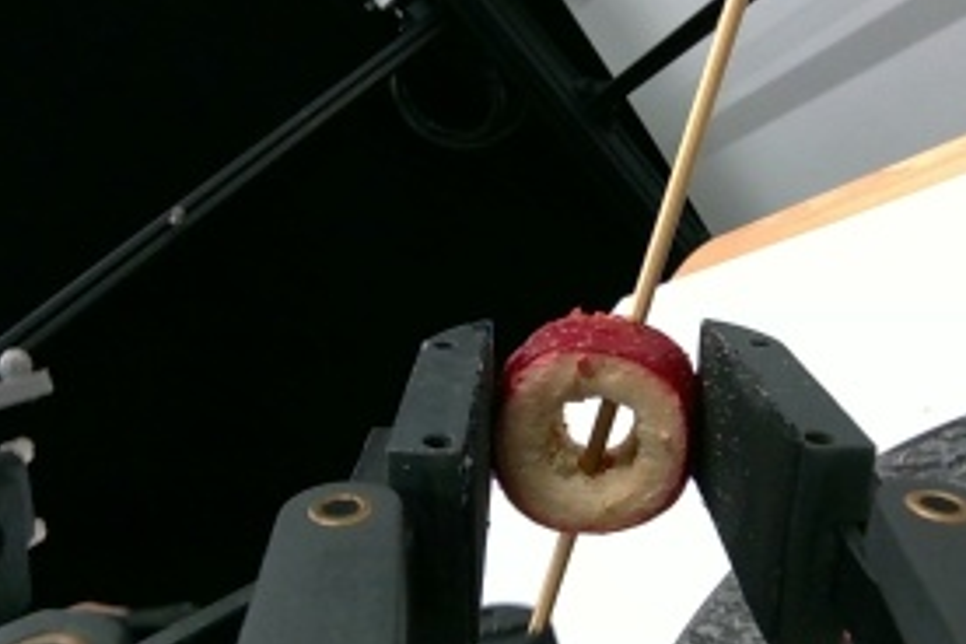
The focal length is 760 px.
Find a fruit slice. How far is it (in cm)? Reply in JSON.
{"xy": [593, 358], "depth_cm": 9.8}
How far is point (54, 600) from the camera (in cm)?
110.0
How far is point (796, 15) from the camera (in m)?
1.484
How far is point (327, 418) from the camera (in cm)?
133.5
